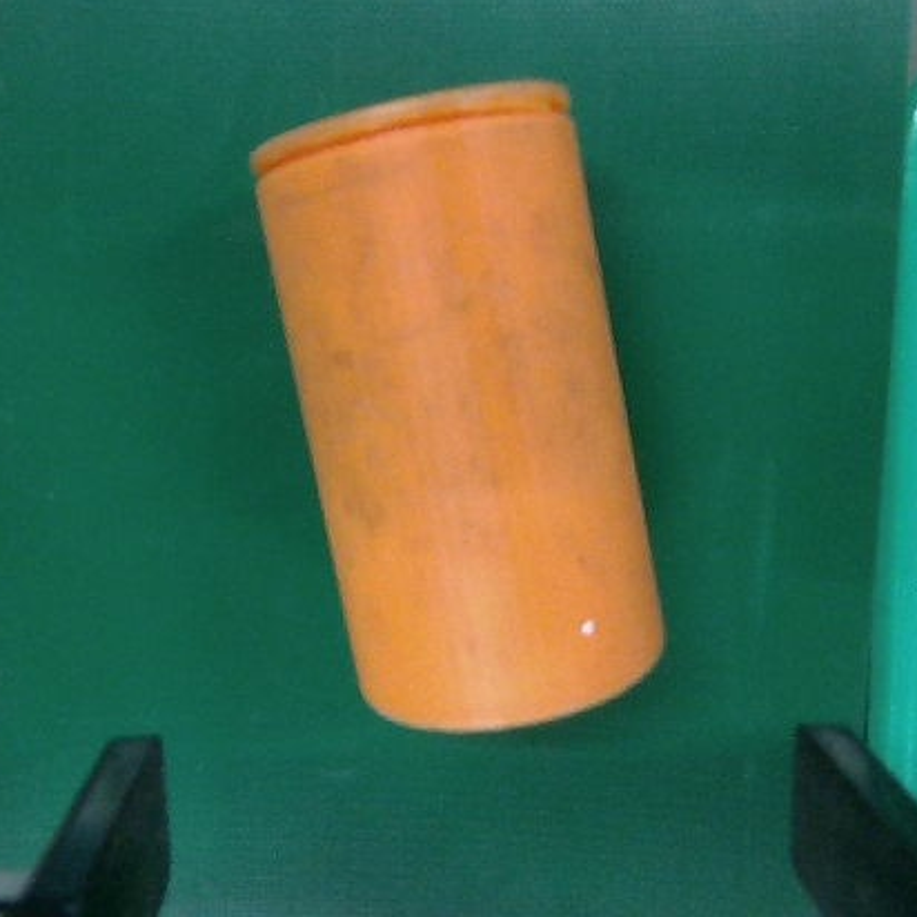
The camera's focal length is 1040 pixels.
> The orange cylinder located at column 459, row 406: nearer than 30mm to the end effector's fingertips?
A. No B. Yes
A
